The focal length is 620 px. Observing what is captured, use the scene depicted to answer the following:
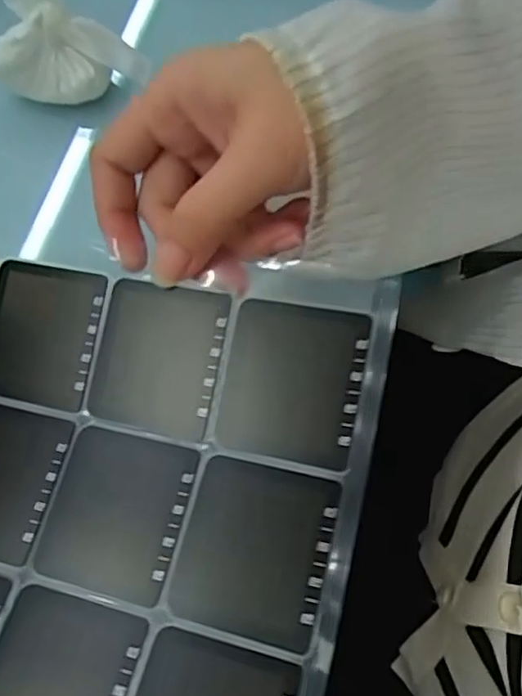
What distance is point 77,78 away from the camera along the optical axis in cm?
32.1

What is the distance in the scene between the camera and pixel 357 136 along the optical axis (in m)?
0.209

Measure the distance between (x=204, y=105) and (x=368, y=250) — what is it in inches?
3.38

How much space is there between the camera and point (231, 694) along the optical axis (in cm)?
19.1

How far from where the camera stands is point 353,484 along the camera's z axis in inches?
8.26

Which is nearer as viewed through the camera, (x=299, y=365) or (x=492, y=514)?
(x=299, y=365)

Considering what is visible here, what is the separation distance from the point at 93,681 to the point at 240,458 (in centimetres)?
8.6

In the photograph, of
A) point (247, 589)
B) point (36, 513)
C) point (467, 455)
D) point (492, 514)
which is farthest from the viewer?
point (467, 455)

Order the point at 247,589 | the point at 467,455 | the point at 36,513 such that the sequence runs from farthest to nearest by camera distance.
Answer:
the point at 467,455
the point at 36,513
the point at 247,589

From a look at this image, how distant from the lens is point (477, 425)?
0.407 metres

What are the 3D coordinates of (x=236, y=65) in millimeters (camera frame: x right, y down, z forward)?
(-8, -96, 211)

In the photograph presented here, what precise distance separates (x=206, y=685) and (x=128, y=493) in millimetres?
70

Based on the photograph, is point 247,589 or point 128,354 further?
point 128,354

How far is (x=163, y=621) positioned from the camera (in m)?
0.205

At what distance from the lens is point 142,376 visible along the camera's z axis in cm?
23.8

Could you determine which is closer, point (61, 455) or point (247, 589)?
point (247, 589)

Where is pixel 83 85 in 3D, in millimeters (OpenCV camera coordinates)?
(-93, -136, 321)

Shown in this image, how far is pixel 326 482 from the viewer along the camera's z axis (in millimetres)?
214

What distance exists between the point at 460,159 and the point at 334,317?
86 millimetres

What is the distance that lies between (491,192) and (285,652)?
0.651 feet

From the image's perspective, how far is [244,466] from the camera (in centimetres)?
22.2

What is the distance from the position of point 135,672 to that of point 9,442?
0.100 m

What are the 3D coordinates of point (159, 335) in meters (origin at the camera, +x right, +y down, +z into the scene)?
(-0.039, -0.005, 0.239)
